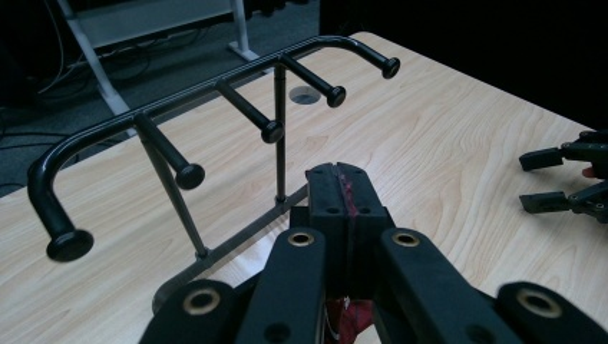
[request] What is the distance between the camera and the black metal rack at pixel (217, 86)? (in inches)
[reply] 6.6
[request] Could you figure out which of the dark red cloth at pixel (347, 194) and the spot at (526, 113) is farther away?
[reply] spot at (526, 113)
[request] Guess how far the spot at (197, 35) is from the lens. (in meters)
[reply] 1.904
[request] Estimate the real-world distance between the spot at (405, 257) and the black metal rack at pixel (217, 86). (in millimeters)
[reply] 137
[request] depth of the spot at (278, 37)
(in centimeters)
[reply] 191.5
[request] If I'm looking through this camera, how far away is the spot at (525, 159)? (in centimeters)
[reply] 37.5
